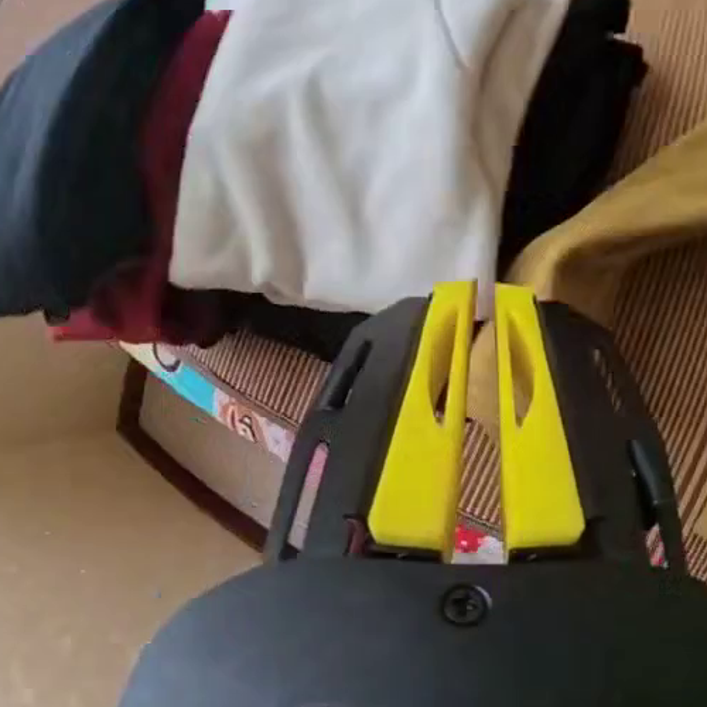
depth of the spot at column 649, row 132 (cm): 23.9
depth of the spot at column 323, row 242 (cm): 21.5
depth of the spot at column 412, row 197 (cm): 18.4
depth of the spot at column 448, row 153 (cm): 17.2
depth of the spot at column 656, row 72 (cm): 22.6
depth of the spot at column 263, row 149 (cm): 21.6
